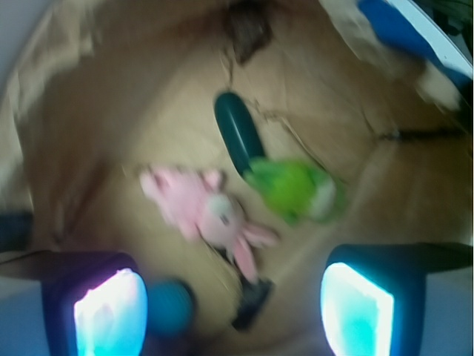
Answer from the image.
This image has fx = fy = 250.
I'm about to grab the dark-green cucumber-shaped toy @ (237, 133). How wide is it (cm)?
2.6 cm
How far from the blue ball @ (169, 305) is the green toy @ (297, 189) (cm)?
12.5 cm
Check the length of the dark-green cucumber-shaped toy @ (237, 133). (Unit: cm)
5.7 cm
